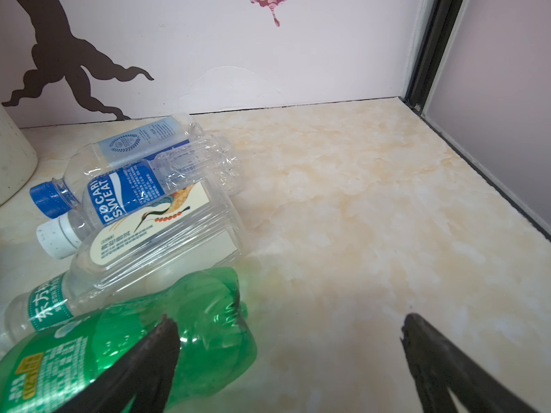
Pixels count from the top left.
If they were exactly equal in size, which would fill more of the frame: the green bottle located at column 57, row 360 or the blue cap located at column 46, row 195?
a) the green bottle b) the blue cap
a
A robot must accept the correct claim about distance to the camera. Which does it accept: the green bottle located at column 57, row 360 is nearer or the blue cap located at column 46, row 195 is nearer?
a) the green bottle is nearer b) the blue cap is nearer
a
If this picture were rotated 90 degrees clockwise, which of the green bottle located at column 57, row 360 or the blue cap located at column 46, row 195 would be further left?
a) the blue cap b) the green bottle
b
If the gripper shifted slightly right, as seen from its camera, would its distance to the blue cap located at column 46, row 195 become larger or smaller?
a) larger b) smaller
a
